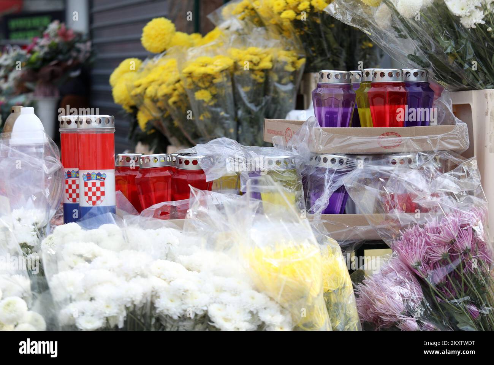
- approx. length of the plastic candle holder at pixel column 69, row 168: 0.6 ft.
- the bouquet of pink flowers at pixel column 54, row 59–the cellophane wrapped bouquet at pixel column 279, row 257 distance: 8.5 ft.
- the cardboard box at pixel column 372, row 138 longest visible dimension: 1.2 ft.
